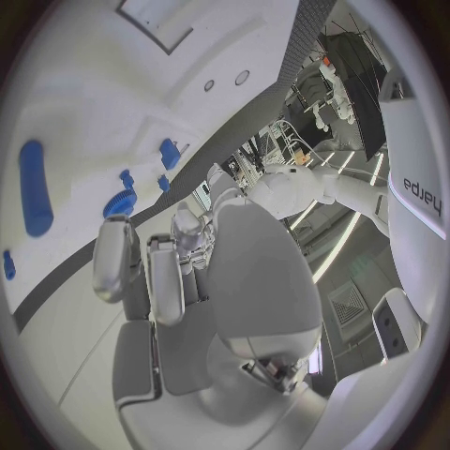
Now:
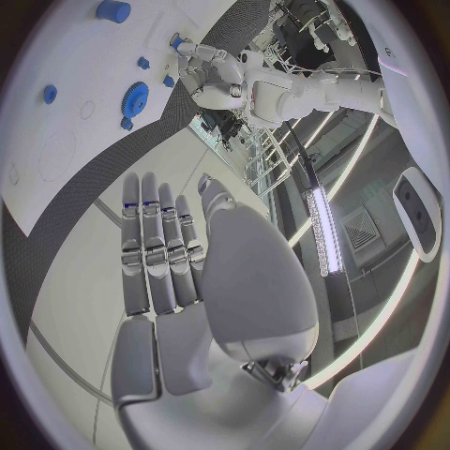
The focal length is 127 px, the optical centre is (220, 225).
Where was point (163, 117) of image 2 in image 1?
[157, 203]
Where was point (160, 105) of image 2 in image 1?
[153, 197]
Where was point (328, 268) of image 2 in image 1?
[308, 369]
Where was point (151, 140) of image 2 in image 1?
[142, 219]
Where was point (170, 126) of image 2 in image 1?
[164, 204]
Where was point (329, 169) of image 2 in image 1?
[319, 243]
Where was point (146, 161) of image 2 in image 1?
hidden
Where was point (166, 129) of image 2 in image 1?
[160, 208]
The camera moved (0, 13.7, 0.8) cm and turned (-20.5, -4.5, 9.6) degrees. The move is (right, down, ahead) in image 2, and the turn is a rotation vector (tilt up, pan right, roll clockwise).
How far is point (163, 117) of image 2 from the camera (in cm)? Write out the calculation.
In image 1: (157, 203)
Lens distortion: too large to triangulate
Depth ≈ 34.9 cm
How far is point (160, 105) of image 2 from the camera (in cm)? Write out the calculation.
In image 1: (153, 197)
Lens distortion: too large to triangulate
Depth ≈ 27.6 cm
